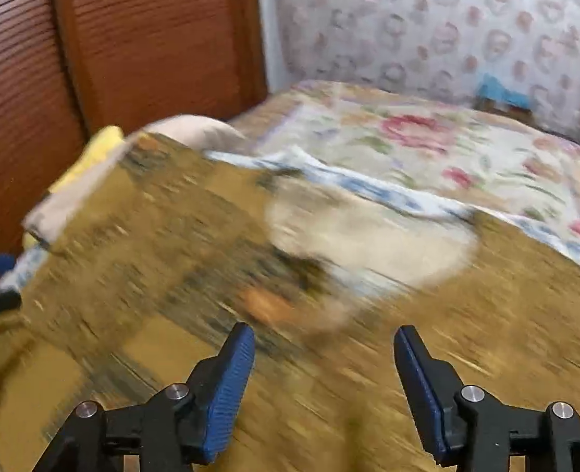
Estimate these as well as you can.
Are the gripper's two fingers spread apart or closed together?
The two fingers are spread apart.
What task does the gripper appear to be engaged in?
Handling or arranging cloth on a bed
Please tell me the depth of the spot at pixel [396, 220] as seen from the camera. Report lengths in inches. Return JSON.
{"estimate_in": 9.9}
Checking: how far is the spot at pixel [572, 378] from my camera right now (inches)? Return JSON.
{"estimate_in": 4.9}
Looking at this photo, what's the depth of the spot at pixel [255, 435] (inches)? Return JSON.
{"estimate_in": 5.5}
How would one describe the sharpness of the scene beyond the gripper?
Noticeably blurred, apparently by motion
Which of the floral bedspread @ [436, 152] and the spot at pixel [473, 17] is at the greater distance from the camera? Return JSON.
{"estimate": "spot at pixel [473, 17]"}
